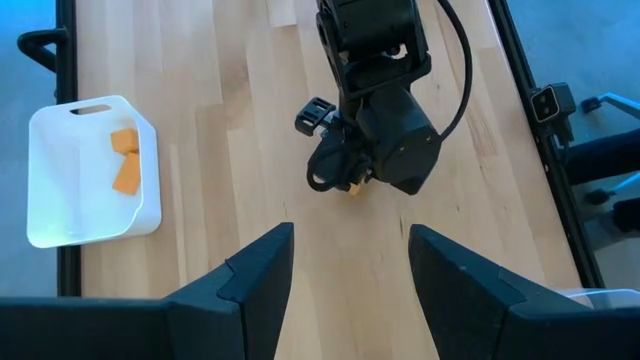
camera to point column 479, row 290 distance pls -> The camera is 6.6 cm from point column 479, row 290.
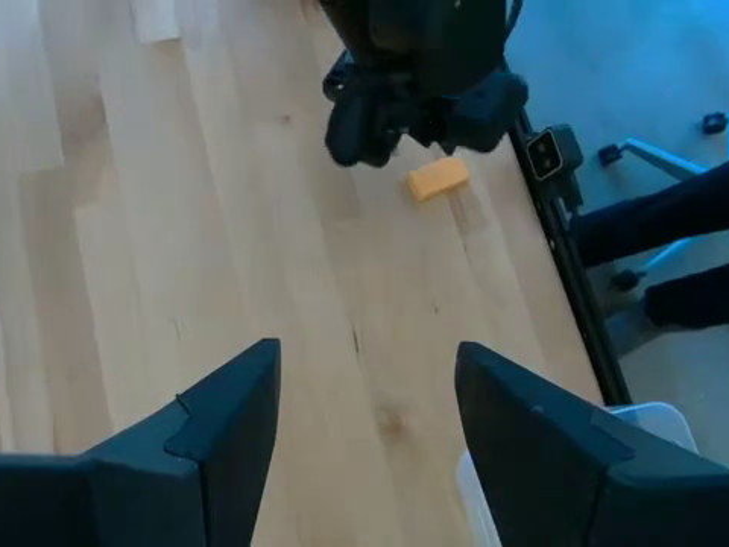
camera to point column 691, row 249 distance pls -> The camera is 147.4 cm from point column 691, row 249.
